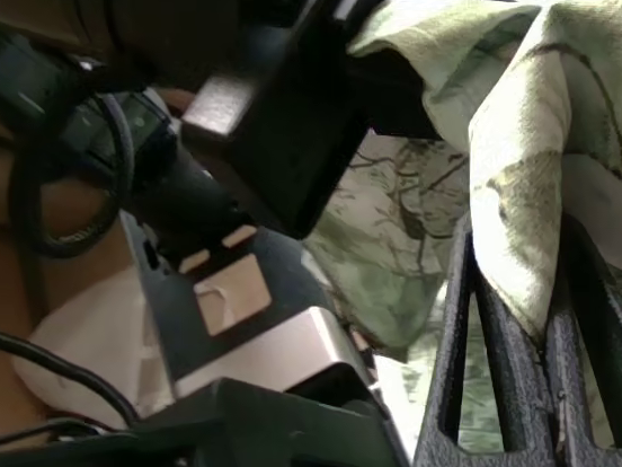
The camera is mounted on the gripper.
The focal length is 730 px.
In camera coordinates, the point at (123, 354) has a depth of 62 in.
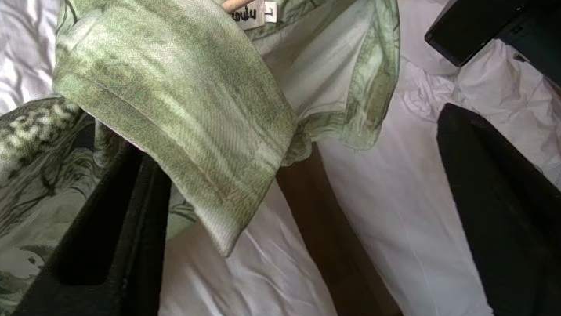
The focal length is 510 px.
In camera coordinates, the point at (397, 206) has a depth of 53 in.
